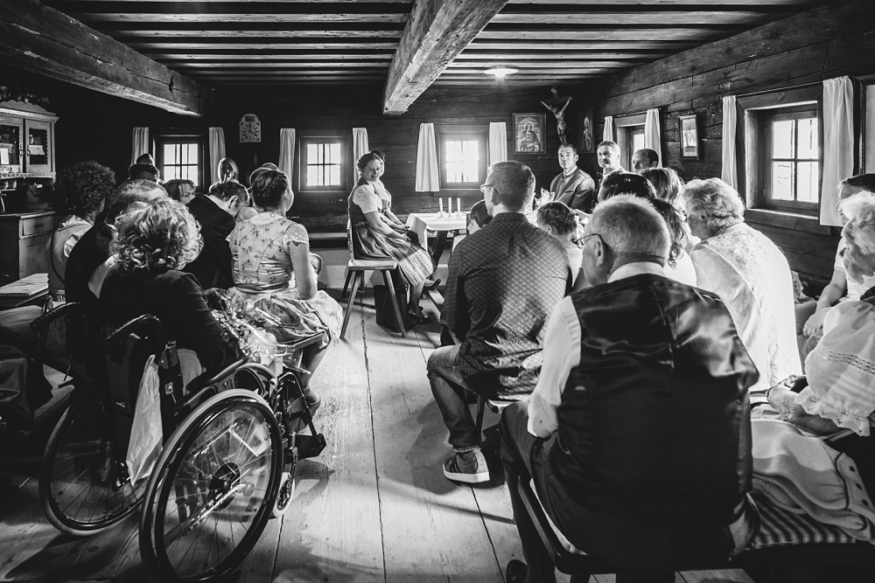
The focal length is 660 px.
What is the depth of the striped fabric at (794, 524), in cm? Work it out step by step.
Edge pixels: (756, 536), (856, 542)
True size ≈ 25.4 cm
Size in pixels = √((856 - 756)² + (542 - 536)²) = 100 px
Distance = focal length · true size / size in pixels = 660 · 25.4 / 100 = 167.6 cm
